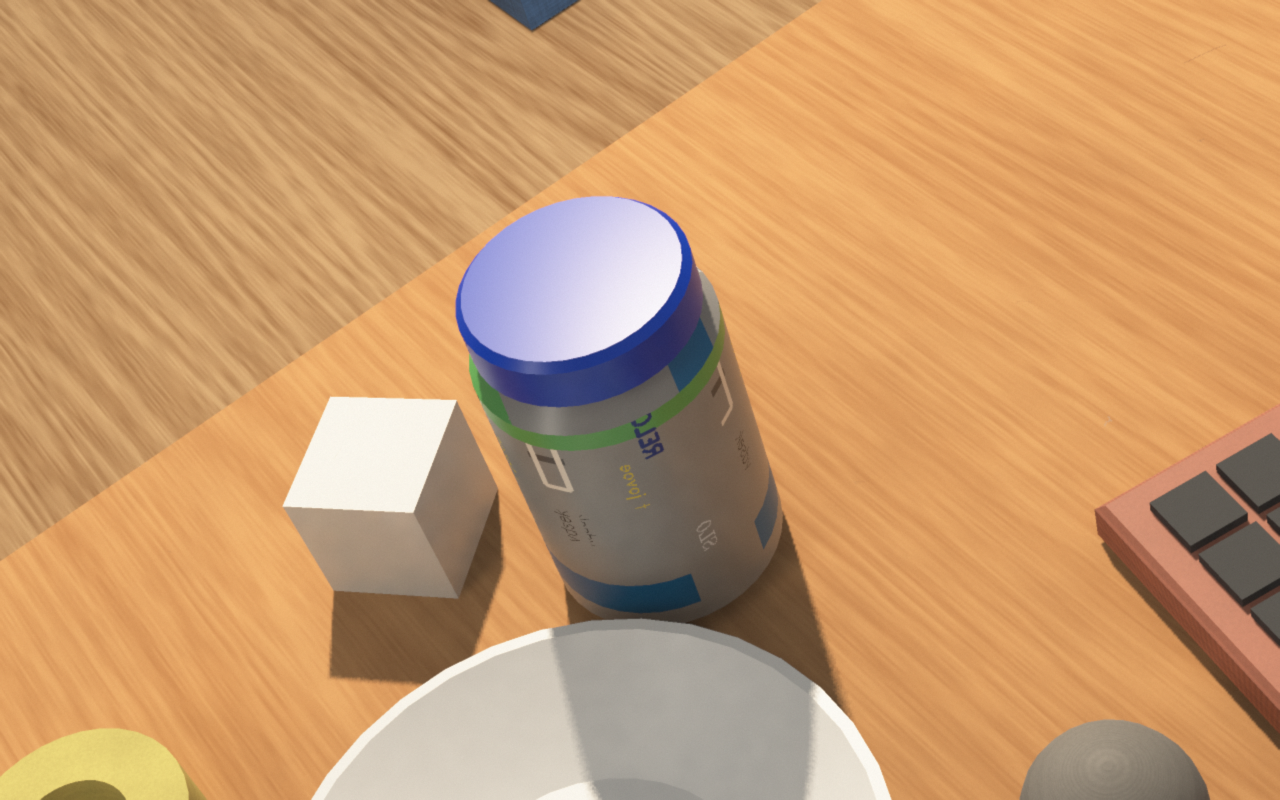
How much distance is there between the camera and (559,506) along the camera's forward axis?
479mm

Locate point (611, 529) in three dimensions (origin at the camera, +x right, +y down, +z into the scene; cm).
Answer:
(-0.7, 3.1, 47.9)

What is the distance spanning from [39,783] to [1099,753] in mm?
261

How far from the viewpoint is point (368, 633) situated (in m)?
0.537

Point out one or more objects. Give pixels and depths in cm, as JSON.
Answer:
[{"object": "jar", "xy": [621, 408], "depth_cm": 45.2}]

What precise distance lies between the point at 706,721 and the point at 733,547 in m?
0.044

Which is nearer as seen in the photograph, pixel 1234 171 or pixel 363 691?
pixel 363 691

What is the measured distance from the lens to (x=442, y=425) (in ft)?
1.734

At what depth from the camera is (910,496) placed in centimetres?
52.3

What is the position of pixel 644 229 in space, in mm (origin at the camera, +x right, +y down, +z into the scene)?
(1, -39, 463)

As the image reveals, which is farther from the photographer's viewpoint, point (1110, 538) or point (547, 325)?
point (1110, 538)

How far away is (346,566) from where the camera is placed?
539 mm

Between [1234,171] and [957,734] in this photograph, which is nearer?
[957,734]

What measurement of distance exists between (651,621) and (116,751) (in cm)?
14.0

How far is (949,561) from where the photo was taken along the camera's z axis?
50.7 centimetres

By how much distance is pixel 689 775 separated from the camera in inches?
18.79

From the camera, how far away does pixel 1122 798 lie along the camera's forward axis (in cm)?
41.0

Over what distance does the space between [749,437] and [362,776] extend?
0.402ft
